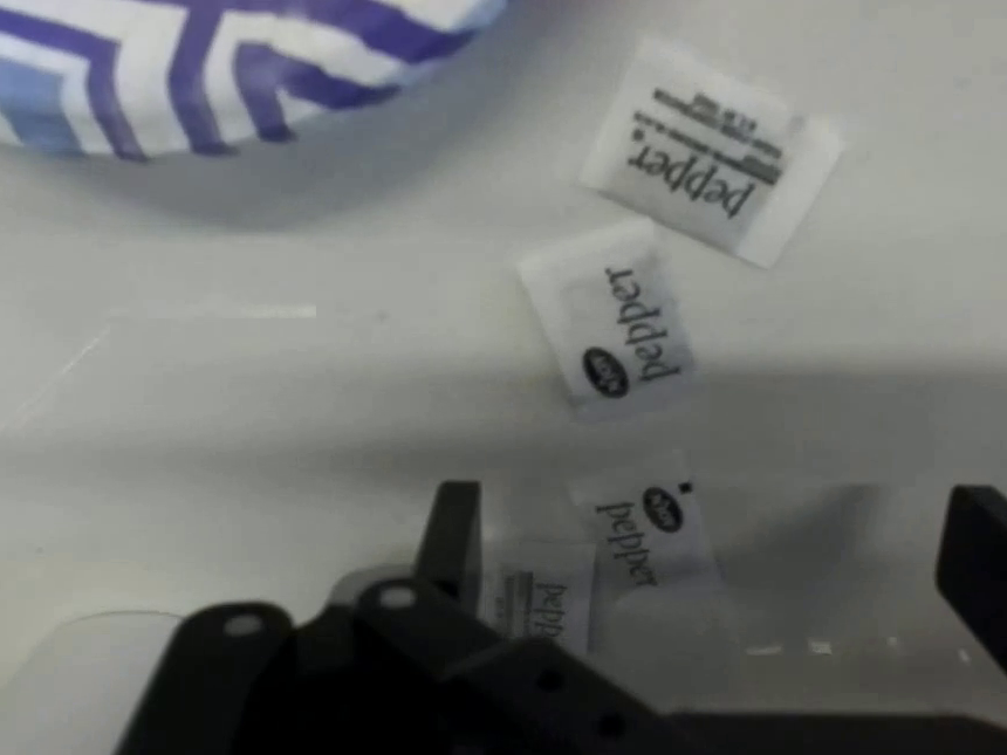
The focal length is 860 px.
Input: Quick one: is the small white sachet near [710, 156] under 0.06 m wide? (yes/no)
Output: yes
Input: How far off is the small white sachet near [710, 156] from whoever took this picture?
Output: It's 14.6 cm away.
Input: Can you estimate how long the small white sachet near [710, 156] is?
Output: It comes to about 3.9 cm.
